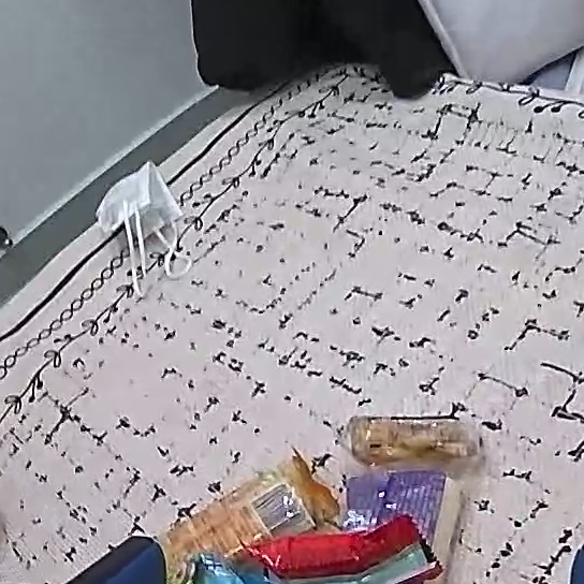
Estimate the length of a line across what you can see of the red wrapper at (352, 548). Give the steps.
True size ≈ 6.2 cm
Edges: (264, 565), (421, 535)
Size in pixels = √((421 − 264)² + (565 − 535)²) = 160 px
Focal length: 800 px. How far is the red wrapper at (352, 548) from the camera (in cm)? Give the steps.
Depth = focal length × true size / size in pixels = 800 × 6.2 / 160 = 31.0 cm
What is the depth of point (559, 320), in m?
0.405
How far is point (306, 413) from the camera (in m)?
0.417
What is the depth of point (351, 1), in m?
0.566
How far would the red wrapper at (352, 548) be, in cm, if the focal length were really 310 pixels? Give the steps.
Depth = focal length × true size / size in pixels = 310 × 6.2 / 160 = 12.0 cm
